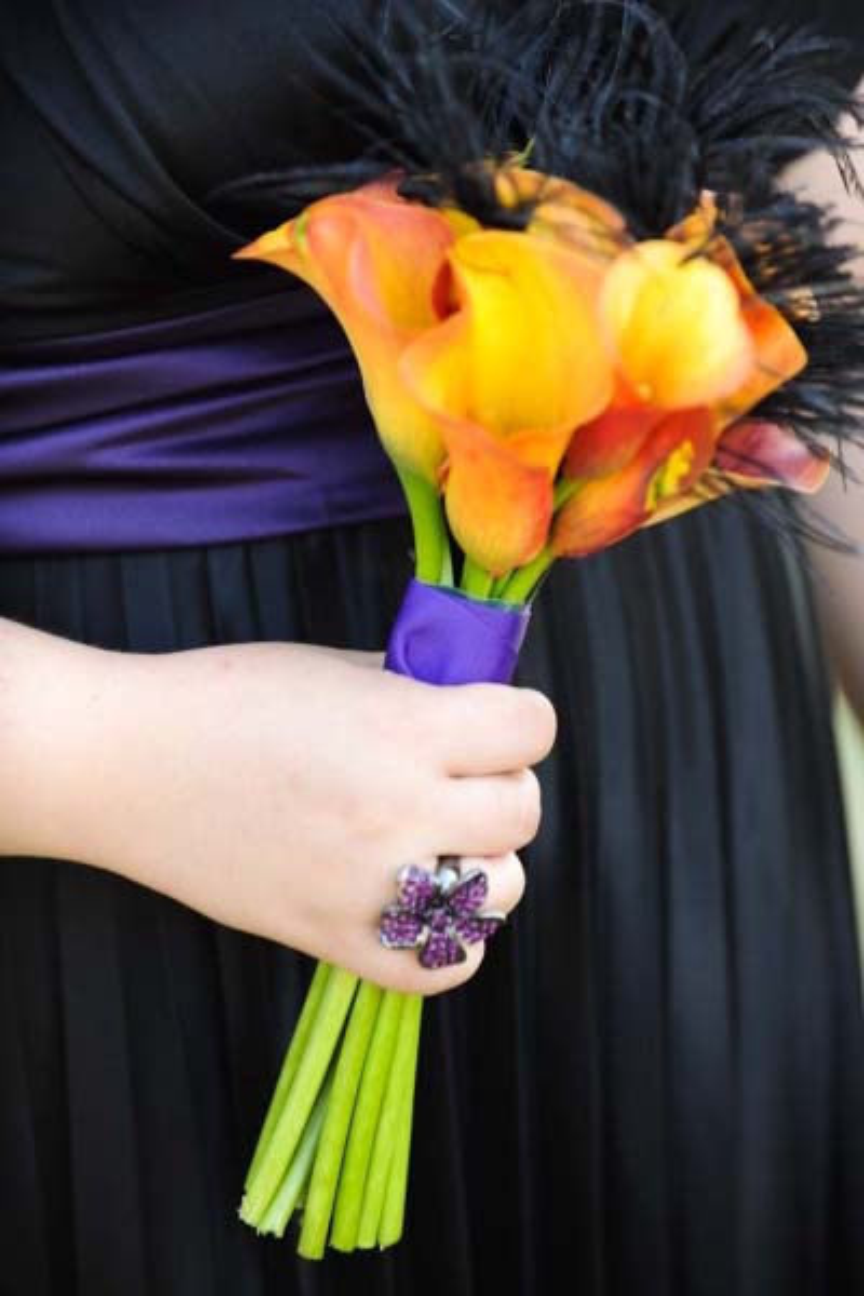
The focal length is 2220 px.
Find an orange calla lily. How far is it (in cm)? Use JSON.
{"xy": [508, 387], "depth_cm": 55.2}
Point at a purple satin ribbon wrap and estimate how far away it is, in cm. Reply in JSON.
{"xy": [454, 638], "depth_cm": 60.7}
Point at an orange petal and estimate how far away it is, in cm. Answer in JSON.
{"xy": [374, 297], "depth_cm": 56.2}
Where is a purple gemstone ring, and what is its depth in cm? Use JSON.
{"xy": [439, 912], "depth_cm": 61.3}
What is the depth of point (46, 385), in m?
0.665
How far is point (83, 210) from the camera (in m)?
0.646
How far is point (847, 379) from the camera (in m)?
0.590
